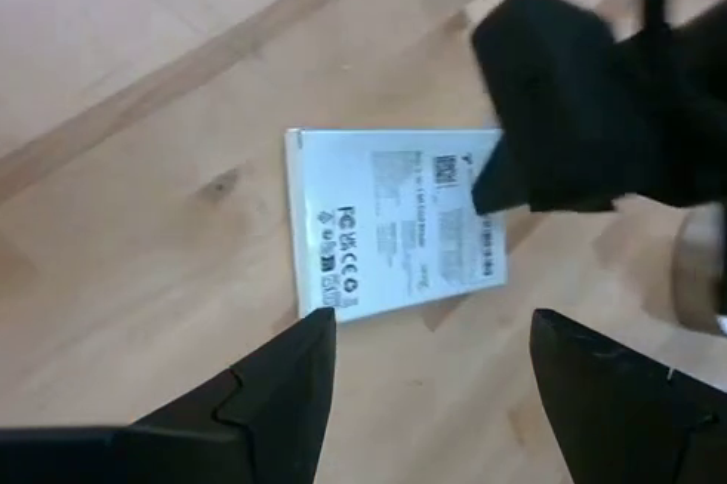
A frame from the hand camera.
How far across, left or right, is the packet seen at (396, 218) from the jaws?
left by 9 mm

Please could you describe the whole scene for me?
A thin, pale box covered in small print and symbols rests on a light wooden surface with visible grain and knots. Black gripper parts reach in from the bottom corners and the upper right. Part of a blurry, metallic-looking object can be seen at the right edge.

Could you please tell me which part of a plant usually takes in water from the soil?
The roots usually take in water from the soil.

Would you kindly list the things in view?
Pale printed box, wooden surface, black gripper parts, blurry metallic object

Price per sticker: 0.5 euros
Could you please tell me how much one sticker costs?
One sticker costs 0.5 euros.

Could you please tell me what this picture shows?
It shows a flat, pale box with printed labels lying on a wooden surface, with dark gripper parts around it.

